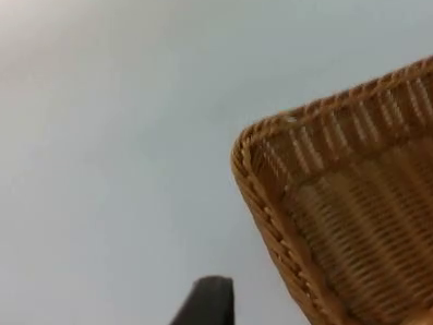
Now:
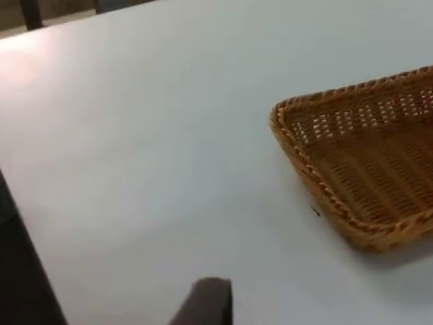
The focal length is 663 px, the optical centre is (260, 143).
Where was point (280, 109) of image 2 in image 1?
[245, 142]
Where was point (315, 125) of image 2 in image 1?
[297, 148]
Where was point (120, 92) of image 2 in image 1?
[42, 79]
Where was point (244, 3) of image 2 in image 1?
out of view
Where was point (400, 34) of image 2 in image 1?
out of view
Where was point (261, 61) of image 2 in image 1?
[227, 15]
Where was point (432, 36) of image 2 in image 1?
out of view
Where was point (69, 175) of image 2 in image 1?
out of view
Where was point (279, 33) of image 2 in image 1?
out of view
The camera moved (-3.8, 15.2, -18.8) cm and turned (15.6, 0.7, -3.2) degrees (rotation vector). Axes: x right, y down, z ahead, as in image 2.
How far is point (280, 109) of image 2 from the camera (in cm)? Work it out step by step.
Same point in image 1: (245, 142)
Lens distortion: small
Corrected for the turn = (245, 142) rotated by (-15.6, -0.7, 3.2) degrees = (231, 326)
Disparity in y = 326 − 109 = 217 px
Pixels from centre = 326 − 143 = 183 px
Depth = (focal length × move down − pixels from centre × move ahead) ÷ disparity = (663 × 15.2 − 183 × (-18.8)) ÷ 217 = (10077.6 − (-3440.4)) ÷ 217 = 13518 ÷ 217 = 62.3 cm
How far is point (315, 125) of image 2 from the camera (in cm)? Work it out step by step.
Same point in image 1: (297, 148)
Lens distortion: small
Corrected for the turn = (297, 148) rotated by (-15.6, -0.7, 3.2) degrees = (285, 335)
Disparity in y = 335 − 125 = 210 px
Pixels from centre = 335 − 143 = 192 px
Depth = (focal length × move down − pixels from centre × move ahead) ÷ disparity = (663 × 15.2 − 192 × (-18.8)) ÷ 210 = (10077.6 − (-3609.6)) ÷ 210 = 13687.2 ÷ 210 = 65.2 cm
